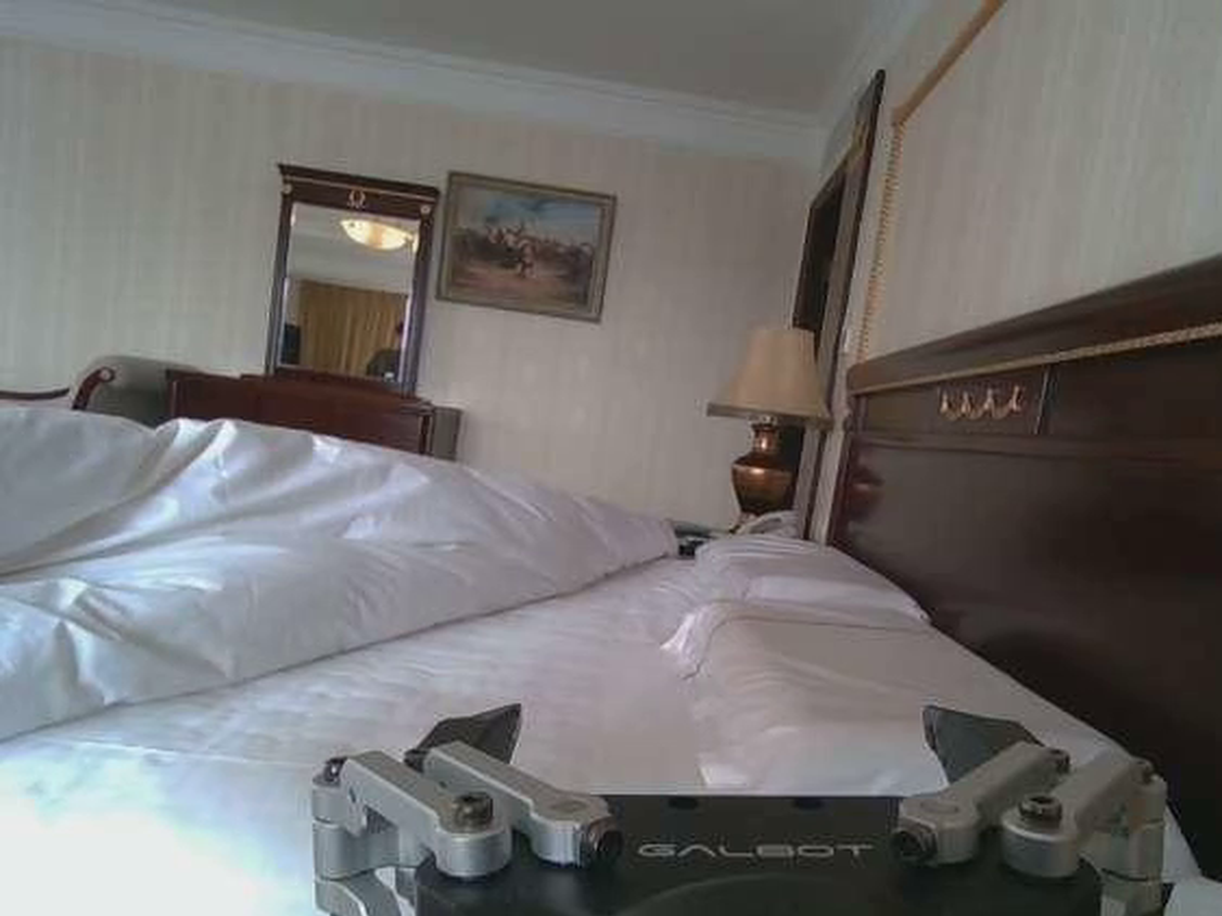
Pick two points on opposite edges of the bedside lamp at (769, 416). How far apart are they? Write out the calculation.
Physical size ~ 54.3 cm
Edges: (752, 336), (786, 493)
Size in the image = sqrt((786 - 752)**2 + (493 - 336)**2) = 161 px
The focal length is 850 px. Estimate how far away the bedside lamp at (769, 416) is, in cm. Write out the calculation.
Depth = focal length * physical size / size in the image = 850 * 54.3 / 161 = 286.7 cm
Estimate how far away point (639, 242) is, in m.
4.085
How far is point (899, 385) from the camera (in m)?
1.988
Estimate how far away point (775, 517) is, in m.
2.688
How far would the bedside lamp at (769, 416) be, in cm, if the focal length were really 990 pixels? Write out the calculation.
Depth = focal length * physical size / size in the image = 990 * 54.3 / 161 = 333.9 cm
